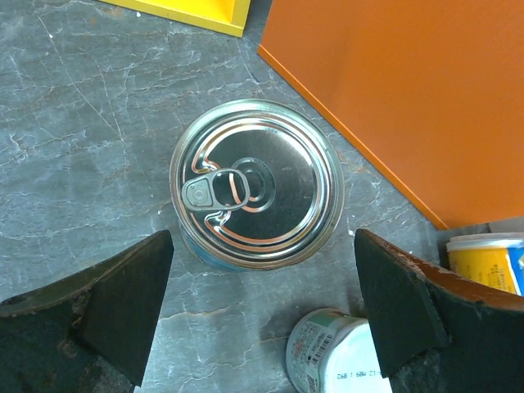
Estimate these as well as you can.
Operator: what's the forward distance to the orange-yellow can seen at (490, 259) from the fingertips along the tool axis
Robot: About 1.3 in, forward only.
